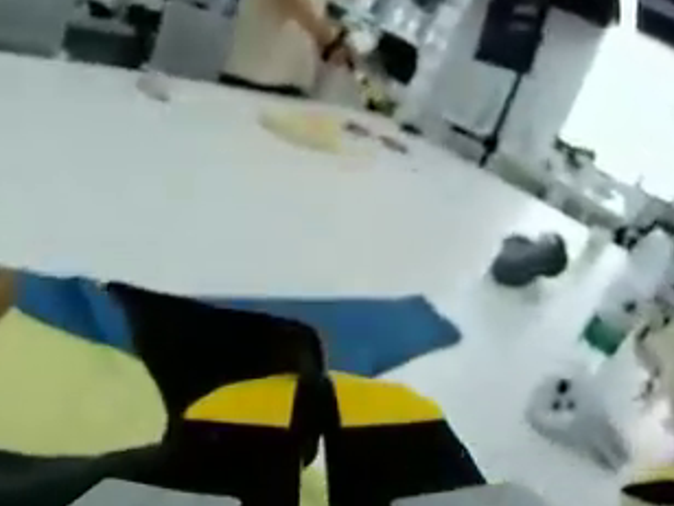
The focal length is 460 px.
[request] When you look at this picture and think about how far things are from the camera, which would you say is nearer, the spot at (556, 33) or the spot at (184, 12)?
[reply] the spot at (184, 12)
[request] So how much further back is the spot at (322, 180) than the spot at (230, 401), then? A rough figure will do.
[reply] 0.7 m
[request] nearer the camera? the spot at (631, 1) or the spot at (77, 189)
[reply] the spot at (77, 189)
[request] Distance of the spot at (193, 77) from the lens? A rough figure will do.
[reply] 2.2 m
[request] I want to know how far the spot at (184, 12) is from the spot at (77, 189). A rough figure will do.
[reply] 1.9 m
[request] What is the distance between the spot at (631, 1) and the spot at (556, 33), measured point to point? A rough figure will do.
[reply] 1.3 m
